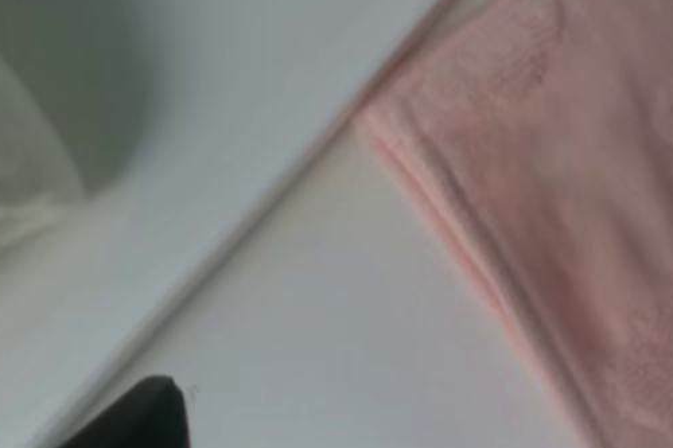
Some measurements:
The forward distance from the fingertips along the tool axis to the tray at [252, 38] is 0.13 metres.
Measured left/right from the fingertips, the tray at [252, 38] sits 0.05 metres to the left.
